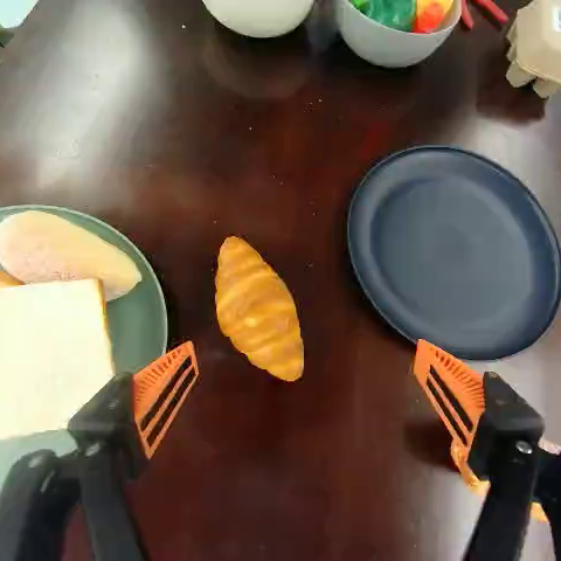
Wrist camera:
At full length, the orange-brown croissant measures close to 0.118 m.
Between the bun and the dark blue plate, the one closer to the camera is the bun.
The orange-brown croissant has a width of 0.066 m.
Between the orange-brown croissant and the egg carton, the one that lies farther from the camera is the egg carton.
